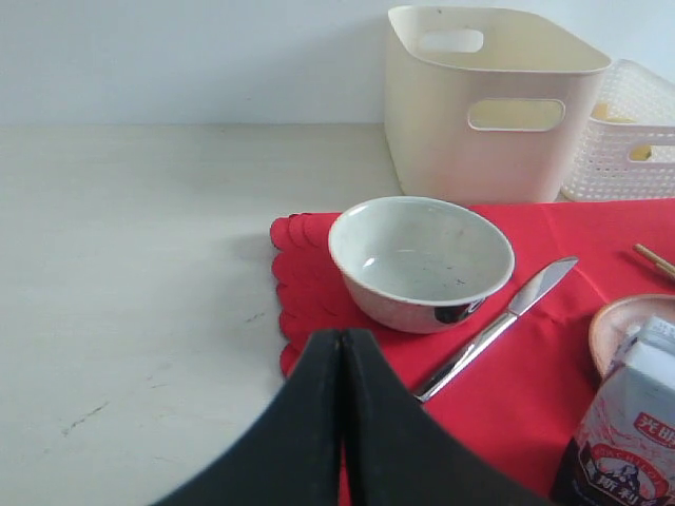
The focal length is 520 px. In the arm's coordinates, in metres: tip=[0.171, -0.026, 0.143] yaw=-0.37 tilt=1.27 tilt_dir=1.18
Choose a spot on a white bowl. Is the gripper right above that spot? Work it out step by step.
White bowl: pixel (422, 259)
Spot straight below the gripper: below the image
Gap right in the image ≈ 0.077 m
Gap up in the image ≈ 0.230 m
Image right, in the arm's axes = (cos(yaw), sin(yaw)) = (cos(-0.37), sin(-0.37)) = (0.932, -0.362)
Image up, in the arm's axes = (-sin(yaw), cos(yaw)) = (0.362, 0.932)
Move = gap right × image right + gap up × image up = 0.077 × (0.932, -0.362) + 0.230 × (0.362, 0.932) = (0.155, 0.186) m
New position = tip + move = (0.171, -0.026) + (0.155, 0.186) = (0.326, 0.160) m
Length of the move = √(0.155² + 0.186²) = 0.242 m
Lined up (within 0.02 m)? 0.242 ≥ 0.02, so no
